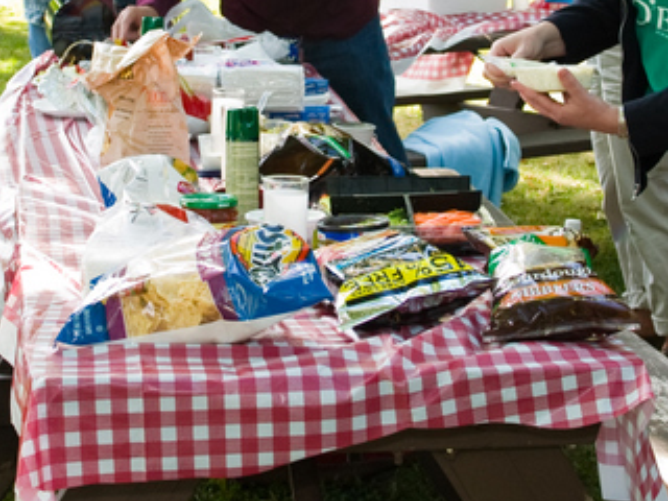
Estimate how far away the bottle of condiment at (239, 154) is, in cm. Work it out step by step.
Opposite edges: (241, 107), (241, 216)
Actual span: about 21.5 cm
Apparent span = 216 - 107 = 109 px
Focal length: about 1380 px
Distance from the camera = focal length * actual span / apparent span = 1380 * 21.5 / 109 = 272.2 cm
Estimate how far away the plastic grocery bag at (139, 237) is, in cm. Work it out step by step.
Opposite edges: (81, 286), (210, 225)
Actual span: about 21.9 cm
Apparent span = sqrt((210 - 81)^2 + (286 - 225)^2) = 143 px
Distance from the camera = focal length * actual span / apparent span = 1380 * 21.9 / 143 = 211.3 cm
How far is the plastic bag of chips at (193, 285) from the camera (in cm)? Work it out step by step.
Opposite edges: (56, 340), (308, 246)
Actual span: about 37.1 cm
Apparent span = sqrt((308 - 56)^2 + (340 - 246)^2) = 269 px
Distance from the camera = focal length * actual span / apparent span = 1380 * 37.1 / 269 = 190.3 cm
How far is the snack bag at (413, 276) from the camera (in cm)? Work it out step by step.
Opposite edges: (336, 314), (489, 277)
Actual span: about 23.2 cm
Apparent span = sqrt((489 - 336)^2 + (314 - 277)^2) = 157 px
Distance from the camera = focal length * actual span / apparent span = 1380 * 23.2 / 157 = 203.9 cm
